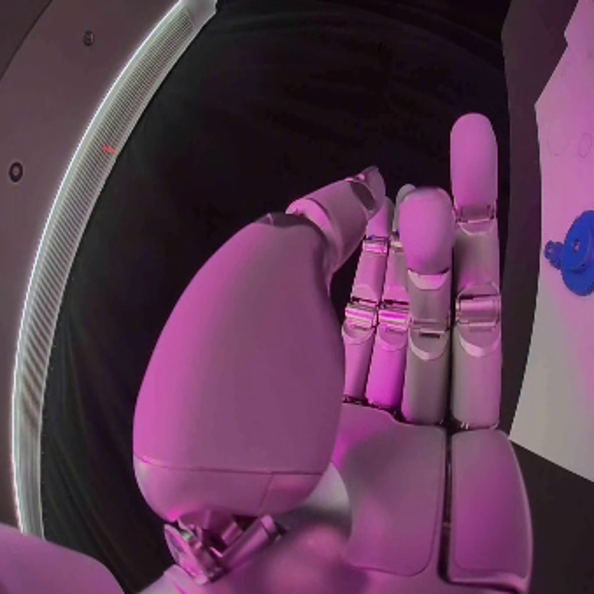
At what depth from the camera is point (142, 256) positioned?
758mm

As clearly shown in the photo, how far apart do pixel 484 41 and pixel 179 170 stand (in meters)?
1.201

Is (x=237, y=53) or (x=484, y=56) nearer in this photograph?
(x=484, y=56)

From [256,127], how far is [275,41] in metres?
0.406

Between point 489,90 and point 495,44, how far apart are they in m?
0.255

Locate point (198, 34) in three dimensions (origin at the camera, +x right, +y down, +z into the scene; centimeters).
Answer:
(-63.6, -124.3, 102.5)

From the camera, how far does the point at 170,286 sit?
2.286ft

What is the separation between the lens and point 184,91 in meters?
0.897

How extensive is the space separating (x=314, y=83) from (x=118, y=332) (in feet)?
3.190

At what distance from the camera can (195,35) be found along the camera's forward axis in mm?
1069

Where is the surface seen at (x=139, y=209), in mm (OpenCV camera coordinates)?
(-637, -261, 818)

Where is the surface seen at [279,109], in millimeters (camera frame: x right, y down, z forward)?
(-66, -485, 681)

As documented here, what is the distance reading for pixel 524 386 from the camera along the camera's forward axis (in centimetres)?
18.3

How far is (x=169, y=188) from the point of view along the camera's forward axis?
77.9 centimetres

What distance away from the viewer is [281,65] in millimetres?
718

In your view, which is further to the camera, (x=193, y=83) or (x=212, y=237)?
(x=193, y=83)

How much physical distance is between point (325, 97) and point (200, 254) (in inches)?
21.48

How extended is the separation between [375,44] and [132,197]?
1070 millimetres

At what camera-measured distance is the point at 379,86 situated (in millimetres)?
580

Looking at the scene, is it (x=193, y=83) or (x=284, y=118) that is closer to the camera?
(x=284, y=118)

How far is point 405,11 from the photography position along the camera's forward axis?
1.918 ft
